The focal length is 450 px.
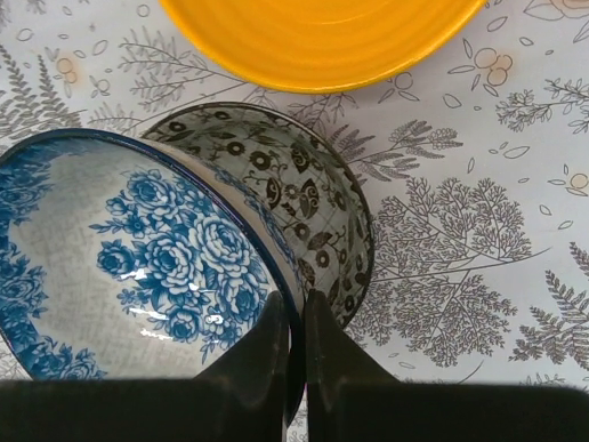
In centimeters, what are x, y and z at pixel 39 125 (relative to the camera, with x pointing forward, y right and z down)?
(26.2, -14.7, -5.5)

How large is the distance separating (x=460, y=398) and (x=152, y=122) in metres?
0.240

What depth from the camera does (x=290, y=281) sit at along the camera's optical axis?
12.3cm

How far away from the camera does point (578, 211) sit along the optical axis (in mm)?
210

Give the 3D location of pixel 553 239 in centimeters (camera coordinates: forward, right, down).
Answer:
(21.5, 12.7, 0.9)

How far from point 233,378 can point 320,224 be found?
0.341 ft

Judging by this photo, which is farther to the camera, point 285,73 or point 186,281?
point 186,281

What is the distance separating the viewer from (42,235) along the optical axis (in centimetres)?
16.2

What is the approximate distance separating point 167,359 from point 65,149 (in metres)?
0.093

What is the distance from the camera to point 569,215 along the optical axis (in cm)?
21.1

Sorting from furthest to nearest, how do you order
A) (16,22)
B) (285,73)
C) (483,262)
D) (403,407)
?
(16,22) > (483,262) > (285,73) > (403,407)

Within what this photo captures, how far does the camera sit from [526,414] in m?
0.031

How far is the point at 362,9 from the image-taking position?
0.170m

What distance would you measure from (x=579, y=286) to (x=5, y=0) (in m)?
0.333

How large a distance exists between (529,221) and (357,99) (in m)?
0.102

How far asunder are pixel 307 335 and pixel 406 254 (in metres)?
0.144

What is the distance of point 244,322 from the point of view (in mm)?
177

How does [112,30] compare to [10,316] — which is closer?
[10,316]

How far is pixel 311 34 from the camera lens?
169 mm

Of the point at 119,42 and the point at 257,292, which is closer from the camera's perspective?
the point at 257,292

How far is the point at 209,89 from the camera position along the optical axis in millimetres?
233

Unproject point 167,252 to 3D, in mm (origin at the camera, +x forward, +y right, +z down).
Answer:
(180, -51, 13)

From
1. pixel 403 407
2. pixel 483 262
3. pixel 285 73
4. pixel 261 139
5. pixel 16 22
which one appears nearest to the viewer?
pixel 403 407
